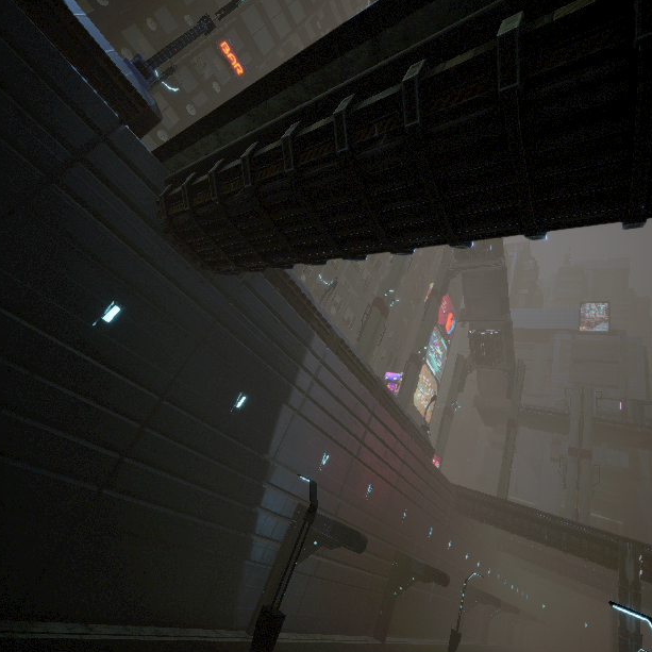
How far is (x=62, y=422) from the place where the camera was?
9.06m

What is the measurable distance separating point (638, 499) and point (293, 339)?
2181 inches

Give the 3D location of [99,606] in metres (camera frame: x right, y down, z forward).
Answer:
(-6.52, 8.09, 10.03)

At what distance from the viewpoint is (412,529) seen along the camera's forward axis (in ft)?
85.5

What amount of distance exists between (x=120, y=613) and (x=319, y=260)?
39.7 feet

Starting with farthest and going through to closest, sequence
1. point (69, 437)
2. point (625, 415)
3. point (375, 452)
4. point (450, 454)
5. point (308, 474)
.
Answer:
1. point (450, 454)
2. point (625, 415)
3. point (375, 452)
4. point (308, 474)
5. point (69, 437)

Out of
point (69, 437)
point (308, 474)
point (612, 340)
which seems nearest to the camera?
point (69, 437)

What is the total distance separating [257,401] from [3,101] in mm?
11522

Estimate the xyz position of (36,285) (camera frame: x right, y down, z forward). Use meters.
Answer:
(-7.34, -1.03, 8.75)

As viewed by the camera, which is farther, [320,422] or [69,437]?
[320,422]

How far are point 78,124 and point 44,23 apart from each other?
2.74 meters

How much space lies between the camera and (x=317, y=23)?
3306 cm

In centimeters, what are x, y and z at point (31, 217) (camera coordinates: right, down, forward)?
(-739, -273, 862)

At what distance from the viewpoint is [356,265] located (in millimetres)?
39197

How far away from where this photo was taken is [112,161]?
9.77m

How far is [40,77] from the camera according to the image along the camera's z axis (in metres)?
8.68

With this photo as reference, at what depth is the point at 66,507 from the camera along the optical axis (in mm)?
9183

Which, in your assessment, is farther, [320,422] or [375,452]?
[375,452]

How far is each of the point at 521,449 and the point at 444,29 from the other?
65.4 m

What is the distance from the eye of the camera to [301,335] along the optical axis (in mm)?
15941

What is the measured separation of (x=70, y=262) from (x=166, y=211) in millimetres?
2875

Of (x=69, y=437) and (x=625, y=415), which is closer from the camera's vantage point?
(x=69, y=437)

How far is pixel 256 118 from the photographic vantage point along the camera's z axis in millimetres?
8337
